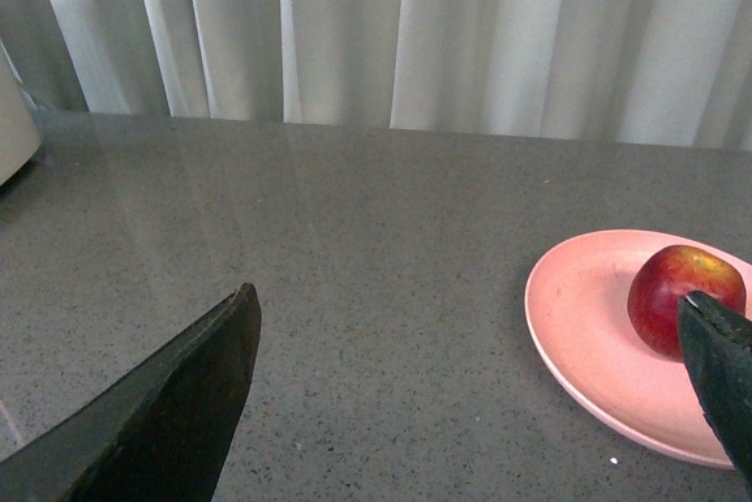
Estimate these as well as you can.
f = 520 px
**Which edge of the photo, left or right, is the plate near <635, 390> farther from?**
left

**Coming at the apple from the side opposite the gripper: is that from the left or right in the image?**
right

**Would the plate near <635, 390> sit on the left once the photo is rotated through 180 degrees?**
yes

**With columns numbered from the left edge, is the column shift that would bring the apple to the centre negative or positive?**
negative

